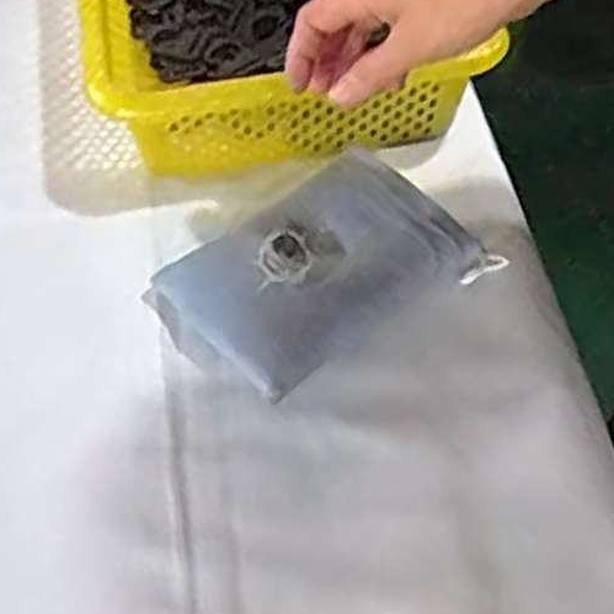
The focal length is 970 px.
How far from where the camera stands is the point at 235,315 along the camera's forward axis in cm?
53.2

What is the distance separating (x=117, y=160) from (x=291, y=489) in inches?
10.67

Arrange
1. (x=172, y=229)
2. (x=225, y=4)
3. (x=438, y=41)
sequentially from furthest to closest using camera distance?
(x=225, y=4), (x=172, y=229), (x=438, y=41)

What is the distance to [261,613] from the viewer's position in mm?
470

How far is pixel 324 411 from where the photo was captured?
525 millimetres

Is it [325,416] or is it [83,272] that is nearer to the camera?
[325,416]

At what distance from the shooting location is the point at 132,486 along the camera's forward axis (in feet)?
1.688

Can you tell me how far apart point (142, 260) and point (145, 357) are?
0.071 metres

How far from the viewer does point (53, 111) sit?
67.6 cm

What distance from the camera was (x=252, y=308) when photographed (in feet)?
1.752

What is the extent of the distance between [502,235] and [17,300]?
0.301m

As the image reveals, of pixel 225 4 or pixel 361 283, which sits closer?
pixel 361 283

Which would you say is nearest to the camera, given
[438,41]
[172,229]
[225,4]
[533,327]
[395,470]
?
[438,41]

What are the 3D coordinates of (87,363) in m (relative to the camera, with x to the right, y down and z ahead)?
(-0.127, 0.033, 0.561)

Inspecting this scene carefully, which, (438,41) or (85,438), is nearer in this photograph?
(438,41)

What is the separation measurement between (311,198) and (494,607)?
0.836ft

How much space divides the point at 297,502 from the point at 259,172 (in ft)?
0.776

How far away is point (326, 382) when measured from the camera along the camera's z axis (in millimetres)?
530

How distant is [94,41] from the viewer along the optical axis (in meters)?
0.580

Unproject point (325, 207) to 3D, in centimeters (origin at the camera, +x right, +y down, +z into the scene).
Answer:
(1.1, -6.0, 57.5)

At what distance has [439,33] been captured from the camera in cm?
44.2

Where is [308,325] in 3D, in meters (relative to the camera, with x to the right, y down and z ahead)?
(0.001, 0.010, 0.536)

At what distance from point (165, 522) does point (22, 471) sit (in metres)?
0.086
